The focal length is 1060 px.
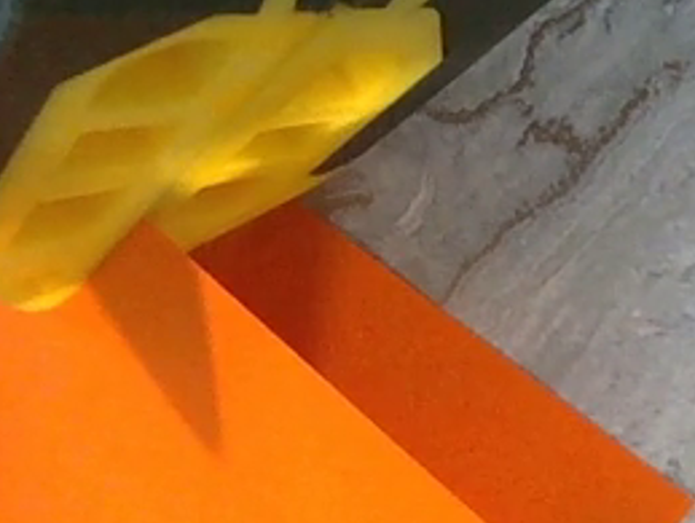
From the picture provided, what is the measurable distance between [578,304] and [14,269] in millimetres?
68

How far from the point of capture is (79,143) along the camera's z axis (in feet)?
0.265

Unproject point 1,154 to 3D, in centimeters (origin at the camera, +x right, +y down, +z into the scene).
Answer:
(-2.4, -0.8, 7.7)

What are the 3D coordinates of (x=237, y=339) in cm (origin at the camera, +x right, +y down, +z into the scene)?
(-1.0, 0.8, 10.3)

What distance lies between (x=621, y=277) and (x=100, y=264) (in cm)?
6.3

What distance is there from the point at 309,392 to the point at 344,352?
42 mm

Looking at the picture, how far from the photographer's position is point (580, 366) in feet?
0.428

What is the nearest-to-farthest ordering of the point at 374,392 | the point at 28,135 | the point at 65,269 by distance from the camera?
the point at 28,135
the point at 65,269
the point at 374,392

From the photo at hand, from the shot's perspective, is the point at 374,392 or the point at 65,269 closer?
the point at 65,269

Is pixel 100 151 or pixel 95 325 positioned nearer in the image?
pixel 100 151

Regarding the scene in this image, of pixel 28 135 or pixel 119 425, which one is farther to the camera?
pixel 119 425

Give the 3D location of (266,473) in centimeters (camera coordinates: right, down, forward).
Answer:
(-0.8, 2.0, 10.1)

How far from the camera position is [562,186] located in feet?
0.450

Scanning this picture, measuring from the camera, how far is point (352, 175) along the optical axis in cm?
14.8

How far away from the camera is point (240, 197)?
0.381ft

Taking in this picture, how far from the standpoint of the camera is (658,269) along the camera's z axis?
0.130 m

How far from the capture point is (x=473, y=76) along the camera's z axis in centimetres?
14.6

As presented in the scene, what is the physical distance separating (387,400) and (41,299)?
0.152 feet

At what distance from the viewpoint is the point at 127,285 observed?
0.111 meters

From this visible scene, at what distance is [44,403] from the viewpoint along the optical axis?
119 mm

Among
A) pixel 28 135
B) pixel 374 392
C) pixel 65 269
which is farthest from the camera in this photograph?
pixel 374 392

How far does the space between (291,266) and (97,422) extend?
0.041 metres
